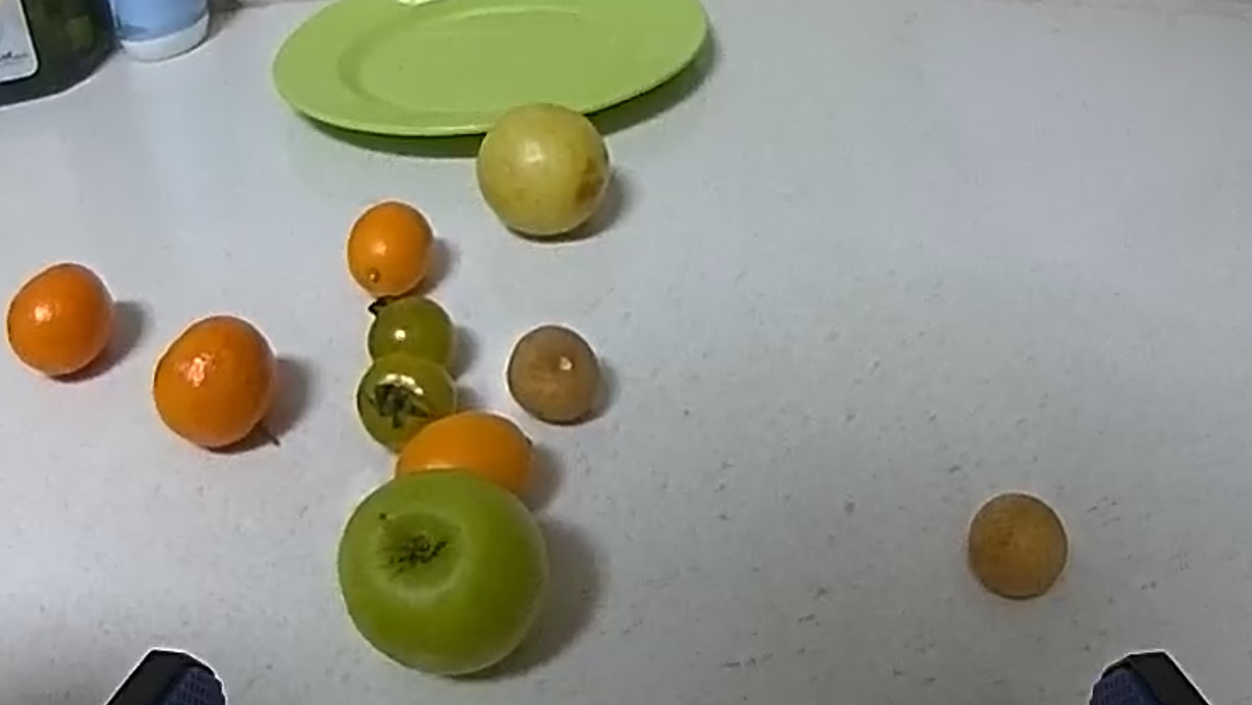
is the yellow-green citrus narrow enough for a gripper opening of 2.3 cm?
No

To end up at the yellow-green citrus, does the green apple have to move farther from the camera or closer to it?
farther

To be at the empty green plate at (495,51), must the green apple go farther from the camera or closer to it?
farther

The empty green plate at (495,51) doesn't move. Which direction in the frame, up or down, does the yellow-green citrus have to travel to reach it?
up

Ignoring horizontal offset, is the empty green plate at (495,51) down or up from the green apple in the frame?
up

